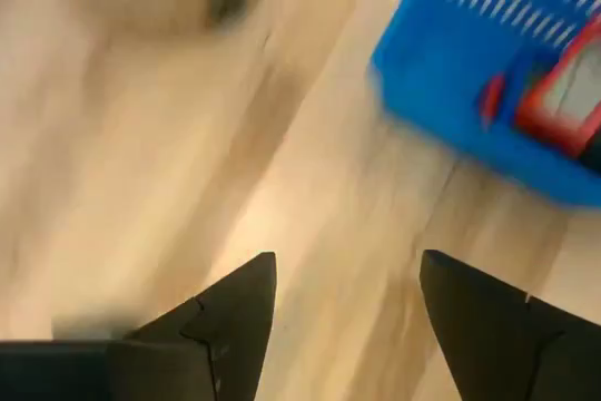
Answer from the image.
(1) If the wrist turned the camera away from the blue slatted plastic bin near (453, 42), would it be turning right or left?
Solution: left
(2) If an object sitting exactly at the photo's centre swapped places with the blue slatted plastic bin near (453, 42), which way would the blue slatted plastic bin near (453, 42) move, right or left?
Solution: left
